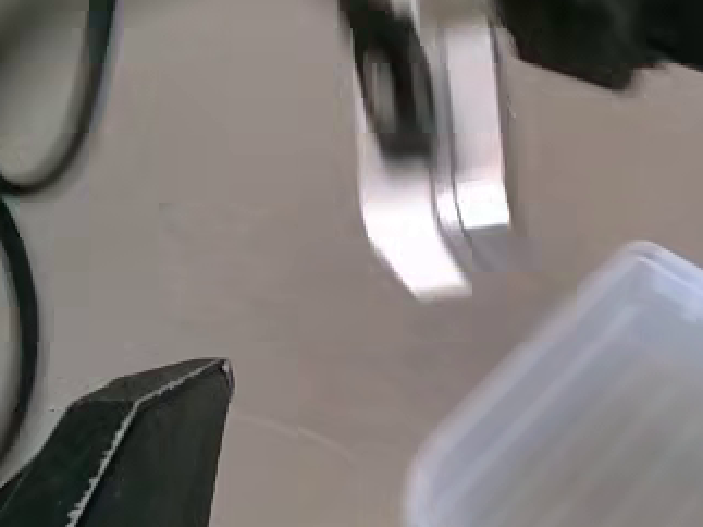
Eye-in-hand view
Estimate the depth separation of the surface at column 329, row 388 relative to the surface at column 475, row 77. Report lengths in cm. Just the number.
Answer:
12.3
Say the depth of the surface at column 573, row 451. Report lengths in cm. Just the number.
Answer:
24.6
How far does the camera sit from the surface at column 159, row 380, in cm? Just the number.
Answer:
9.1
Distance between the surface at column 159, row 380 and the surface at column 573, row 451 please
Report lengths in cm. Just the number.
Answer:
18.3
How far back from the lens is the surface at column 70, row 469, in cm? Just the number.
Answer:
7.0
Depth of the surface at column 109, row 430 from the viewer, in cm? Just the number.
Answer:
7.3
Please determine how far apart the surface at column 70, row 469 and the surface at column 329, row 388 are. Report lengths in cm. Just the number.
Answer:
20.7
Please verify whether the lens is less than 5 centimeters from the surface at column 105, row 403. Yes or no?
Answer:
no
